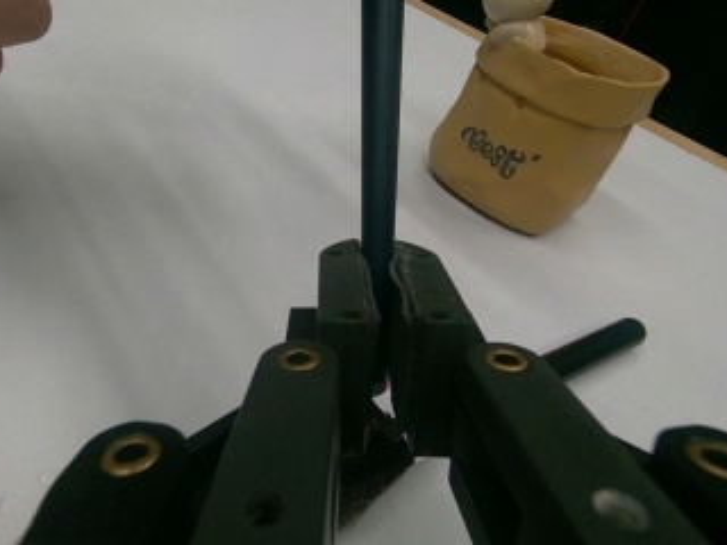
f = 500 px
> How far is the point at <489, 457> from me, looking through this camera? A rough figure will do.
7 centimetres
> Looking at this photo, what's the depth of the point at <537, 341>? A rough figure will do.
19 centimetres
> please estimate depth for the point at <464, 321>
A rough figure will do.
8 centimetres
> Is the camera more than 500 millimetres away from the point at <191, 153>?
nope
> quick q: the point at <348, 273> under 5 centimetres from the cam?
nope
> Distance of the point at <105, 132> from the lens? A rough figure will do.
23 centimetres
